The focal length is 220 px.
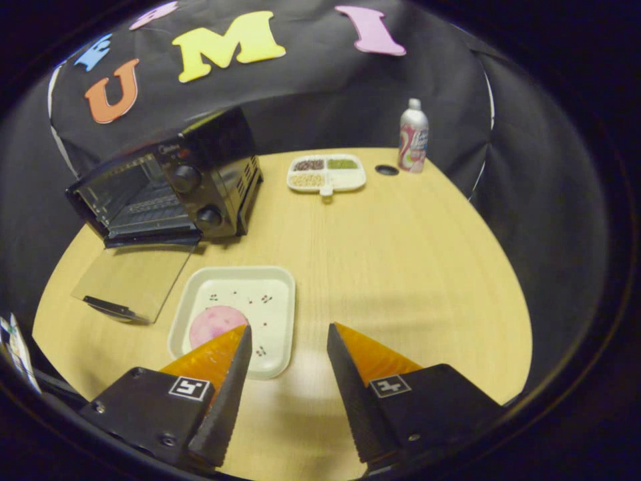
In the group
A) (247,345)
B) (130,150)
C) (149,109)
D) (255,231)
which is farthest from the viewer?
(149,109)

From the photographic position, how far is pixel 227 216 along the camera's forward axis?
10.55 inches

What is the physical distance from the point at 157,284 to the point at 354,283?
287mm

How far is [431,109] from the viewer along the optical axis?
19.65 inches

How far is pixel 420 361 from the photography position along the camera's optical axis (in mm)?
171

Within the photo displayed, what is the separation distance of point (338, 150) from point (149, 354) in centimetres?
64.2

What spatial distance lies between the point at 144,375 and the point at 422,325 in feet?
0.811

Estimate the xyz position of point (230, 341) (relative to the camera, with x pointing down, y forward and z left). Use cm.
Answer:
(7.1, 10.8, 5.3)

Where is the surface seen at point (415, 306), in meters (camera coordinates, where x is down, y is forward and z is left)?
(0.085, 0.220, -0.113)

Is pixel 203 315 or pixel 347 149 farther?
pixel 347 149

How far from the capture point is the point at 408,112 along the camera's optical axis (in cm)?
33.5

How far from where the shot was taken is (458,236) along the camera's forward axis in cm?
29.2

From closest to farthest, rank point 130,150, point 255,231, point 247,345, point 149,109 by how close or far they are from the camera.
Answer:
point 247,345
point 130,150
point 255,231
point 149,109

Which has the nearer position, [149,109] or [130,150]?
[130,150]

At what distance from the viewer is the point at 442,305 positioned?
0.216 metres

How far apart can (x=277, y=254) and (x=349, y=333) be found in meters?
0.187

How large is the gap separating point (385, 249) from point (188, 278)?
270mm

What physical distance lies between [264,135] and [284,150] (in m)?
0.090

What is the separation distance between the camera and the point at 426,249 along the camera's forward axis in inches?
10.99

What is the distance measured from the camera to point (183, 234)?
28.8 centimetres

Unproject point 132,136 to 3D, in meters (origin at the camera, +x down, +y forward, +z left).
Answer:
(-0.452, 0.451, 0.657)

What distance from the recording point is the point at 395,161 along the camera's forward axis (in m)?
0.477

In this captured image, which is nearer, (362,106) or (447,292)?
(447,292)
